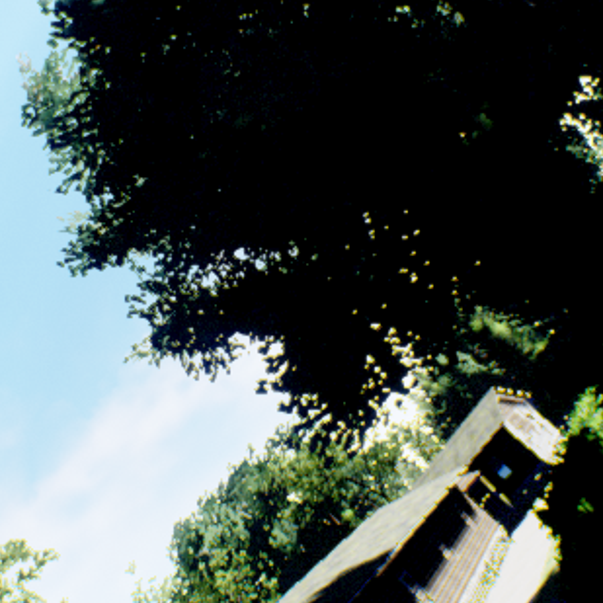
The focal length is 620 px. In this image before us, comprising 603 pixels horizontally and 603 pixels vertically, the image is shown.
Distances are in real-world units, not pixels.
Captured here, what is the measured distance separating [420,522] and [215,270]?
61.9 feet

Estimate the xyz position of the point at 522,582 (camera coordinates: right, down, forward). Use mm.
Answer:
(9047, 11442, 29408)

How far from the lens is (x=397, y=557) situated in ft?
103

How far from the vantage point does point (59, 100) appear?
74.3ft

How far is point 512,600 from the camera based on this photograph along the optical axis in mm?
28519

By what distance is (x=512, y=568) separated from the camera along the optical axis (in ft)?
112

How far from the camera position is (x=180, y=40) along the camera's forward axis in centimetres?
1725

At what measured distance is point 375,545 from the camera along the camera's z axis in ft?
105

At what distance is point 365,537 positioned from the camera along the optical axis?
36.0 metres

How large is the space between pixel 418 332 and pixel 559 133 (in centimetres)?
1095

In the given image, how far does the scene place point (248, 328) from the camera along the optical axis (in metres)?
27.4

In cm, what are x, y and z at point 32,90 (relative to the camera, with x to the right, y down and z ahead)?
(-1232, -965, 2636)

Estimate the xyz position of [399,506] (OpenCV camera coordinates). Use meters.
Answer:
(5.57, 11.83, 40.44)

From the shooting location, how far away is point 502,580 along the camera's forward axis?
34.2 m
